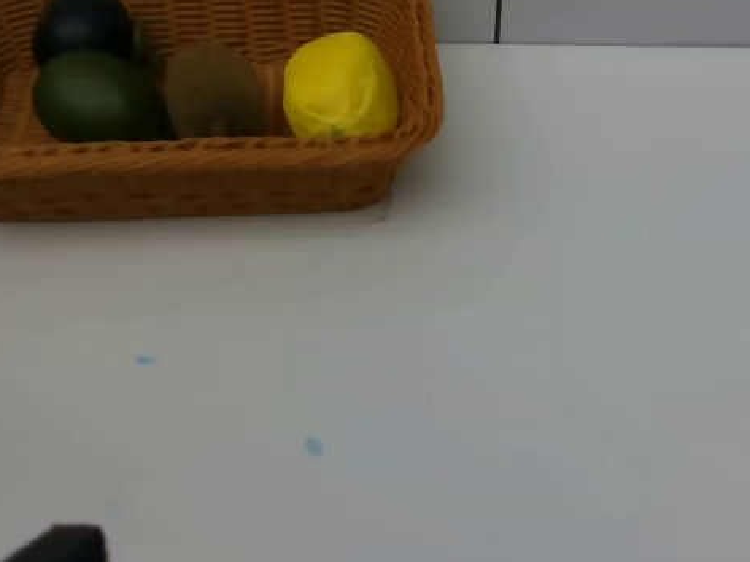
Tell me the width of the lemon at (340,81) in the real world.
5.4 centimeters
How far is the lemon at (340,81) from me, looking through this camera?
46.4 centimeters
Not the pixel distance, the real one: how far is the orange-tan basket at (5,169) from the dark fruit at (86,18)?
12.0 centimeters
